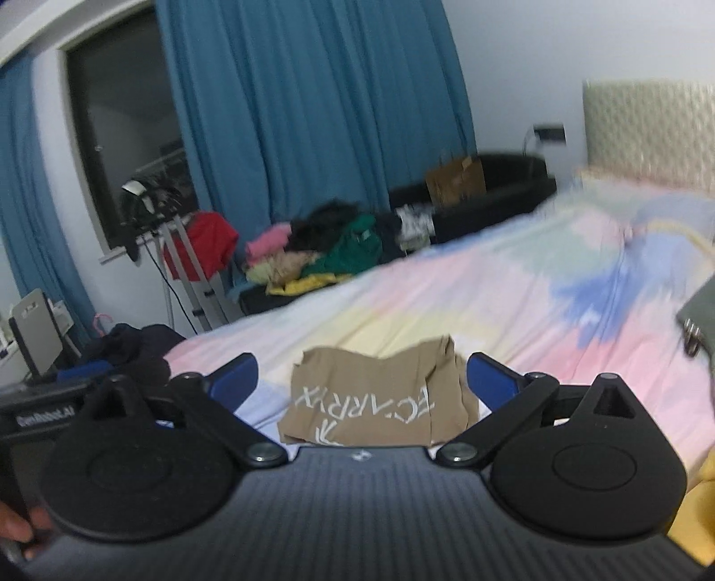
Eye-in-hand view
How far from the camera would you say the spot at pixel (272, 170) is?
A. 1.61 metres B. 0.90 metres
A. 1.61 metres

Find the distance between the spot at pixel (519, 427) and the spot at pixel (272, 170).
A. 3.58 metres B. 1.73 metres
B. 1.73 metres

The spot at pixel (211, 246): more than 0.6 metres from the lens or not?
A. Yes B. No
A. Yes

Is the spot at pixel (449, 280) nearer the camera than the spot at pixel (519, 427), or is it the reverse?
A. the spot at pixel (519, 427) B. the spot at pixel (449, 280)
A. the spot at pixel (519, 427)

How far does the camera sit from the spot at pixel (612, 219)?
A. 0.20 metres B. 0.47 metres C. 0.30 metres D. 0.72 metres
D. 0.72 metres

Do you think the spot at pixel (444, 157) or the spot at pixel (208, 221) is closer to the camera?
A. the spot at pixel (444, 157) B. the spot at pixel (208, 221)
B. the spot at pixel (208, 221)

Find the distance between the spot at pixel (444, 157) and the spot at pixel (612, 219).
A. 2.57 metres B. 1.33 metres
B. 1.33 metres

